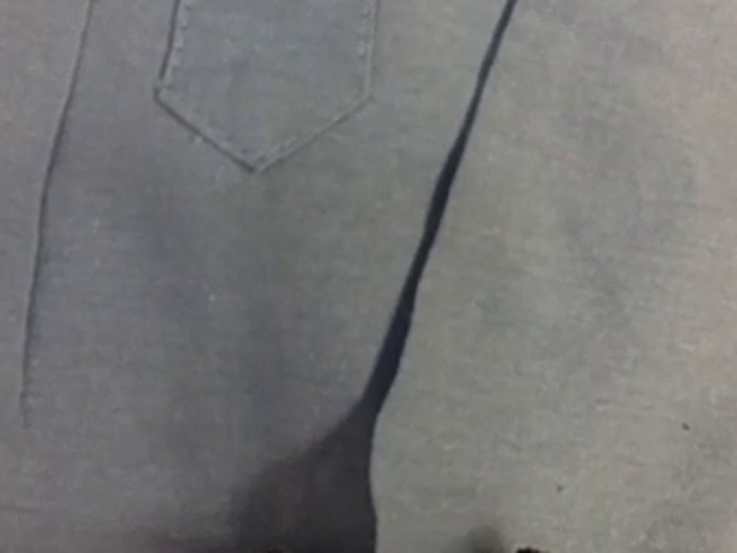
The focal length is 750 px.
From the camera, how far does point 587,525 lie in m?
0.099

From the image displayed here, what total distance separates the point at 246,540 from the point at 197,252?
39 millimetres

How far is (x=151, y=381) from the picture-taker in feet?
0.312

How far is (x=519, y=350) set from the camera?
10.2 centimetres

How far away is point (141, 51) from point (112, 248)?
29 mm

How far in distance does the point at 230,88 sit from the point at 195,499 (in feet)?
0.184

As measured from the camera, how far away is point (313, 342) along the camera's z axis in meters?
0.098

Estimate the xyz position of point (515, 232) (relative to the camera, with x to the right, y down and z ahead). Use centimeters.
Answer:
(2.1, -0.6, 10.4)

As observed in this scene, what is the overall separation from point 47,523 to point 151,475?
1.7 centimetres

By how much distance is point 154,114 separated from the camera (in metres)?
0.100

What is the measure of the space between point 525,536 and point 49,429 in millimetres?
67

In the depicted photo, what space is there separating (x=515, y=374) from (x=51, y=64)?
80 millimetres

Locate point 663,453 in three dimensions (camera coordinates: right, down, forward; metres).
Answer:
(0.043, 0.027, 0.102)

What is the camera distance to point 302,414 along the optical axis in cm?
9.7

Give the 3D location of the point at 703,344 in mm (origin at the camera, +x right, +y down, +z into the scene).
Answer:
(51, 11, 106)

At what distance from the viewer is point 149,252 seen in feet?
0.319

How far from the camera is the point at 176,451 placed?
0.310ft

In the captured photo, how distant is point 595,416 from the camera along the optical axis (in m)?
0.102
